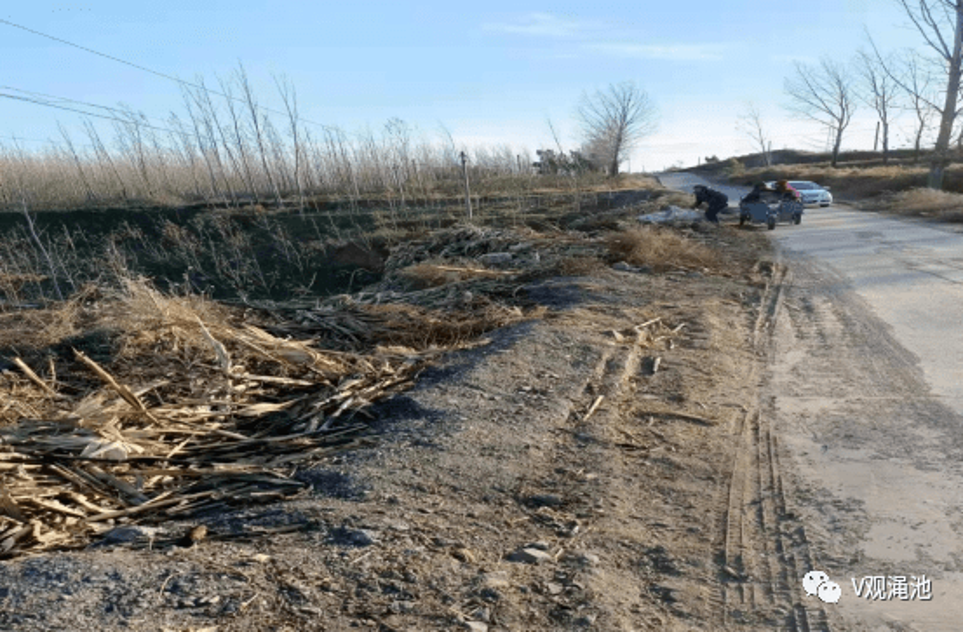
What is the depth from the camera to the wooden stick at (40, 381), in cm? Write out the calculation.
Edges: (12, 358), (59, 398)
Real size parallel to the image plane ~ 42.0 cm
Size in pixels = sqrt((59 - 12)**2 + (398 - 358)**2) = 62 px
Focal length ~ 790 px
Depth = focal length * real size / size in pixels = 790 * 42.0 / 62 = 535.2 cm
